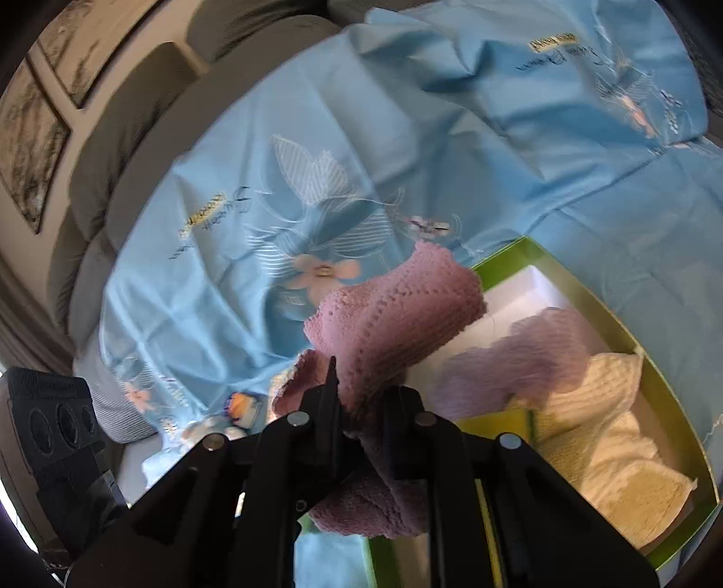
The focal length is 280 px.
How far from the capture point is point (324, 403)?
0.279 ft

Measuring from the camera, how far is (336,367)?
0.10 meters

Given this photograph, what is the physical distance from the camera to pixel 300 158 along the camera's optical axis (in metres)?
0.26

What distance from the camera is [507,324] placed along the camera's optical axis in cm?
24.1

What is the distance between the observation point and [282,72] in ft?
0.81

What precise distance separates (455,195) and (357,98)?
0.16 metres

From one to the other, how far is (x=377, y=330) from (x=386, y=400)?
25 millimetres

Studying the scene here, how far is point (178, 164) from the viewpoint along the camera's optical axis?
0.32m

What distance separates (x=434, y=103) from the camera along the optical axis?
0.853 ft

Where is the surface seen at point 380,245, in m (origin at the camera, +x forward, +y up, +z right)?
(0.314, 0.058, 0.020)

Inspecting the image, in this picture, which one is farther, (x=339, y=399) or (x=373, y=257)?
(x=373, y=257)

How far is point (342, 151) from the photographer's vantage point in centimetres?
25.1

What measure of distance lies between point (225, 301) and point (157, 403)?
408 millimetres

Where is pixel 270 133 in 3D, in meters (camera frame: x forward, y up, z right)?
(0.262, 0.183, -0.105)

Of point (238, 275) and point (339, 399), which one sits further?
point (238, 275)

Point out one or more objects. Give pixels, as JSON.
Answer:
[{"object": "green box", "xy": [614, 328]}]

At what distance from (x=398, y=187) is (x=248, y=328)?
266mm

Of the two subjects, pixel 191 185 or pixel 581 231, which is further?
pixel 191 185
